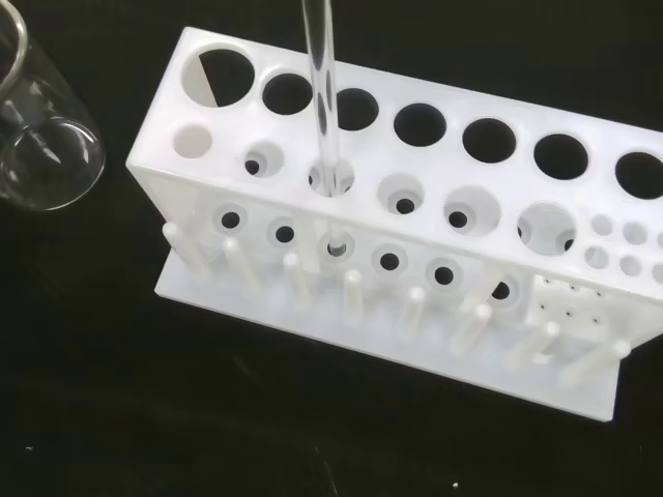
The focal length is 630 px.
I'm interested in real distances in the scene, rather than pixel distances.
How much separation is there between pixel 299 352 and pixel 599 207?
0.153m

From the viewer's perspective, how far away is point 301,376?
0.310 meters

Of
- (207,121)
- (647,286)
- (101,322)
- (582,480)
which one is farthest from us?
(101,322)

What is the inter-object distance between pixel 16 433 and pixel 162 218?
125 millimetres

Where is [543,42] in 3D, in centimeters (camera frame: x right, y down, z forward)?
(12.3, -12.2, 37.5)

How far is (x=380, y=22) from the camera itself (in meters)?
0.383

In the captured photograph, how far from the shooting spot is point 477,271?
0.318 metres

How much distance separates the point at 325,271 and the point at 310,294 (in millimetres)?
18

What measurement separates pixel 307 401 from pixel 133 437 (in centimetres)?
8.3

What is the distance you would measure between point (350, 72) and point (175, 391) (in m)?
0.172

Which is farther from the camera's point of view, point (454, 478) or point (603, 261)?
point (454, 478)

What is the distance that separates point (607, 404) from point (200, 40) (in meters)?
0.248

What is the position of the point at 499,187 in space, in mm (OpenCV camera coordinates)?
(64, -24, 247)

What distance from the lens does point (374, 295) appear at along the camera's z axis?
31.8cm

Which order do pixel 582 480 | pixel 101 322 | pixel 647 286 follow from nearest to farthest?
1. pixel 647 286
2. pixel 582 480
3. pixel 101 322

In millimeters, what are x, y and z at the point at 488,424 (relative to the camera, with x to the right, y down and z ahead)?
(73, 83, 300)

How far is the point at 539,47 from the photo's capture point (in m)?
0.374

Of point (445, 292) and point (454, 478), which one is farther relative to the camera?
point (445, 292)

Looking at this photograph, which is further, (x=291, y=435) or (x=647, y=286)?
(x=291, y=435)

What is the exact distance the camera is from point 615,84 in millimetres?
364

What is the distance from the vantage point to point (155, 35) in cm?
38.3

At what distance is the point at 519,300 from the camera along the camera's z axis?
31.4 cm

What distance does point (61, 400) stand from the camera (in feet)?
1.012
